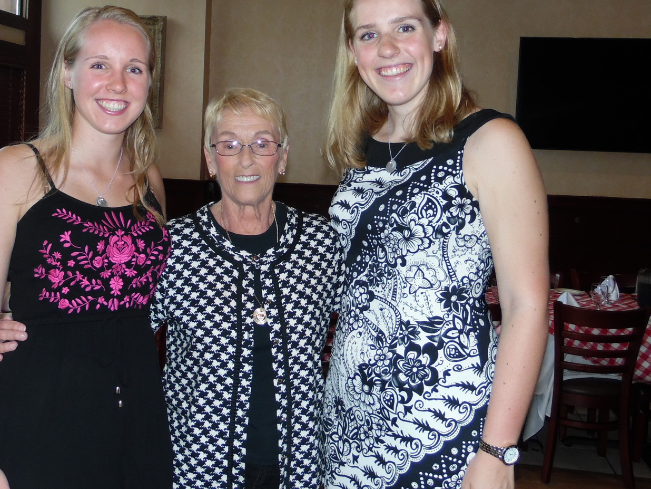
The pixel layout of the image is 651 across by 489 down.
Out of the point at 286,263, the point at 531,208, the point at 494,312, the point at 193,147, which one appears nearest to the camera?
the point at 531,208

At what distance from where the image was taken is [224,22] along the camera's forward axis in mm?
6978

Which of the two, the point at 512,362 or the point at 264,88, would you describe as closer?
the point at 512,362

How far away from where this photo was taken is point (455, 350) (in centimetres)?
143

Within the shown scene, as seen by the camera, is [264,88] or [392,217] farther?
[264,88]

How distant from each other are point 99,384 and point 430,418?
2.27 ft

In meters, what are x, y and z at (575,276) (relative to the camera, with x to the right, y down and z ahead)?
(1.92, 0.24, 5.71)

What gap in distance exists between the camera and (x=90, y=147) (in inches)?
64.2

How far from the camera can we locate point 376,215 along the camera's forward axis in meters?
1.51

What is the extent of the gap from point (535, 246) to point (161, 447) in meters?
0.92

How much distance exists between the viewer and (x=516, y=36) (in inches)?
265

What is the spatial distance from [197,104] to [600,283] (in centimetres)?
386

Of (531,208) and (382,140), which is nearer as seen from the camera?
(531,208)

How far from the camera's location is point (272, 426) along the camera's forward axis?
1645 mm

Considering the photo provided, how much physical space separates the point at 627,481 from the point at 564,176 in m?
3.40

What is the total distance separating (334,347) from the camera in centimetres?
161

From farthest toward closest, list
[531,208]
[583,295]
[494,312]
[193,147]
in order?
[193,147]
[583,295]
[494,312]
[531,208]

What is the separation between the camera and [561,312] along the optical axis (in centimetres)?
393

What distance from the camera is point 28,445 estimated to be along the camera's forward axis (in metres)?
1.44

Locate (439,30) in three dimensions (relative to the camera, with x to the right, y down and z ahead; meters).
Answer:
(0.25, -0.47, 1.56)

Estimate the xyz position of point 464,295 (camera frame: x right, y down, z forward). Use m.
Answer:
(0.27, 0.10, 1.44)

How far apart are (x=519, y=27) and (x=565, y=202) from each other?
1676 millimetres

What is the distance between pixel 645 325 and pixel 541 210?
2945 mm
